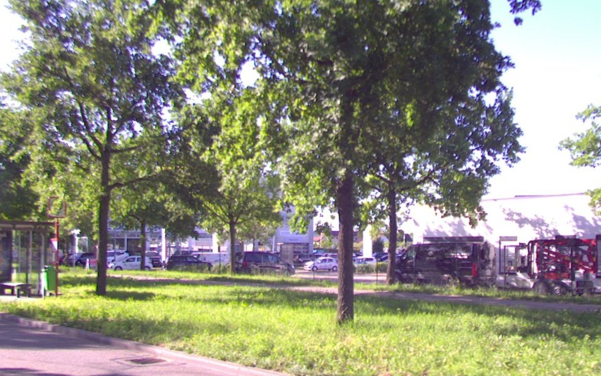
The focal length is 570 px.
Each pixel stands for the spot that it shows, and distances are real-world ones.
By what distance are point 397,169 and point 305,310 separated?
466 centimetres

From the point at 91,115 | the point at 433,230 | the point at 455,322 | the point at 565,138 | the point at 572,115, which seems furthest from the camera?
the point at 433,230

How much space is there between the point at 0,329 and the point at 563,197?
22.8 metres

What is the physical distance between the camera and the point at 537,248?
23707 mm

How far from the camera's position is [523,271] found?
24021 millimetres

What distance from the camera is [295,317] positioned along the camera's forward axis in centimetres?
1118

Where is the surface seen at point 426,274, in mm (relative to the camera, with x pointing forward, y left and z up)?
(27004, -6172, -4094)

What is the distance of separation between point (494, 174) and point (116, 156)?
14283 millimetres

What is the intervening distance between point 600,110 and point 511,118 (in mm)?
7153

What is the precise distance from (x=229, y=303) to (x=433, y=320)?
6.62 m

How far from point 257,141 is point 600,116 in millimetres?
10176

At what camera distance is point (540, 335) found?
28.9ft

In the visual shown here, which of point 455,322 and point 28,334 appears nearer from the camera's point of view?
point 455,322

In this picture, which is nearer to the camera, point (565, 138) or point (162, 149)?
point (565, 138)

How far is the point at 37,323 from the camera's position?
1283 centimetres

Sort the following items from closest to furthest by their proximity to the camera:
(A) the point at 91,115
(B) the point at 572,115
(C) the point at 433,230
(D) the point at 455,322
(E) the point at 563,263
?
(D) the point at 455,322 < (B) the point at 572,115 < (A) the point at 91,115 < (E) the point at 563,263 < (C) the point at 433,230

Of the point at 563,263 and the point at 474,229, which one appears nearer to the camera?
the point at 563,263

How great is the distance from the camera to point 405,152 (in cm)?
1097

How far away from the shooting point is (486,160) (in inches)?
884

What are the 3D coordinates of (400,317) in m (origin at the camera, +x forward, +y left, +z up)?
(11.73, -2.12, -2.66)

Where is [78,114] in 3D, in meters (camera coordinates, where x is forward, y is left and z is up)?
(16.36, 5.86, 1.87)

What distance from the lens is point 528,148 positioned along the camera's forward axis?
2338cm

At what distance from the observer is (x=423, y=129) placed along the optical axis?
33.4ft
